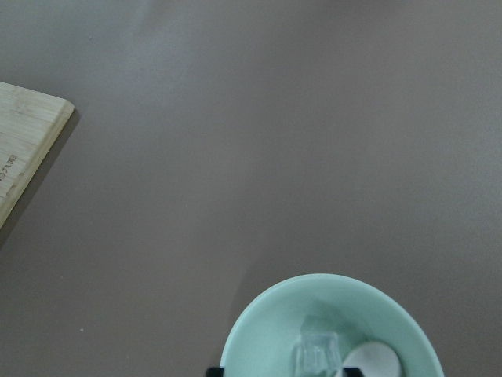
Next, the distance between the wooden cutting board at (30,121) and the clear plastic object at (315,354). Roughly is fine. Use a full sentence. The estimated distance from the clear plastic object at (315,354) to the wooden cutting board at (30,121) is 40 cm.
